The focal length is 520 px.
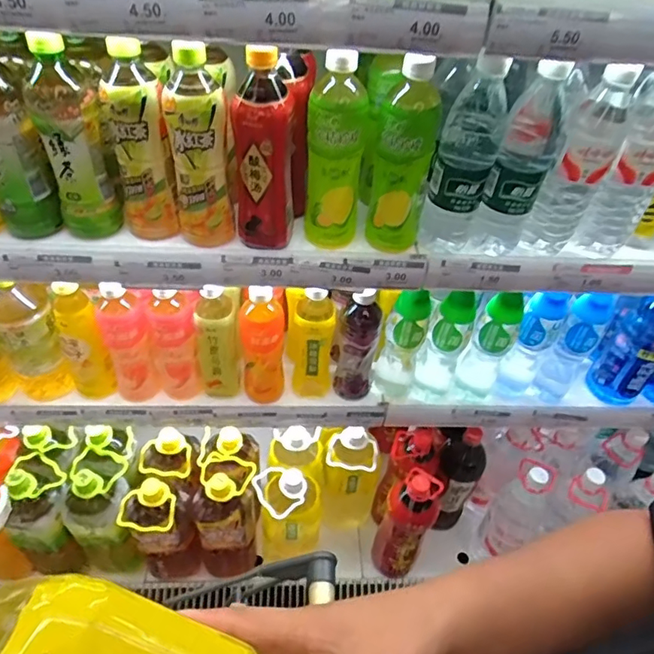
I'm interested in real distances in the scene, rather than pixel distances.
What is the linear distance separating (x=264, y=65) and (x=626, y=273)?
0.504m

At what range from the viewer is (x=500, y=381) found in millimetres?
891

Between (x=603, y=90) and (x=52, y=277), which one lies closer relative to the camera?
(x=603, y=90)

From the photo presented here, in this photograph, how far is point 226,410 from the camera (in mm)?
835

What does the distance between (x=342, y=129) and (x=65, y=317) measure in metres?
0.471

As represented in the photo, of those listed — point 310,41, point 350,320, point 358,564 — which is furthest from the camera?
point 358,564

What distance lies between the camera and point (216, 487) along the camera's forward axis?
0.838 m

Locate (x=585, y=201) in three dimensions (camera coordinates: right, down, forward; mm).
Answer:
(305, -147, 607)

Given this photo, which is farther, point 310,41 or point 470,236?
point 470,236

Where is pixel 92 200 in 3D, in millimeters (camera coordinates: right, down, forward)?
(-268, -145, 592)

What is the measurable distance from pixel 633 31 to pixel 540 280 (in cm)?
28.3

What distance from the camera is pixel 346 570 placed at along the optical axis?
1.032m

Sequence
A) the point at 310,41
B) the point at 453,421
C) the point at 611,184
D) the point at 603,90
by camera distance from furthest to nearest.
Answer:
1. the point at 453,421
2. the point at 611,184
3. the point at 603,90
4. the point at 310,41

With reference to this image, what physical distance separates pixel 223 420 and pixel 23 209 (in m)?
0.420

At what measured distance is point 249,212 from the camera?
59.7 cm

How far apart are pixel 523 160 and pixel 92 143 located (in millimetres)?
468

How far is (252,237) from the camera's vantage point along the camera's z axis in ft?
2.015

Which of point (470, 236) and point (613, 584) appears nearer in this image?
point (613, 584)

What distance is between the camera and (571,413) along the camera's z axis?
2.869 ft

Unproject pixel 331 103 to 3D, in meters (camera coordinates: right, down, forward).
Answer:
(0.005, -0.224, 0.517)

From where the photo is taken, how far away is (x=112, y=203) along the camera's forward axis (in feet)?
1.994

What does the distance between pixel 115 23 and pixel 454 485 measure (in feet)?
2.893

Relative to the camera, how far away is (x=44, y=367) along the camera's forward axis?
2.559ft
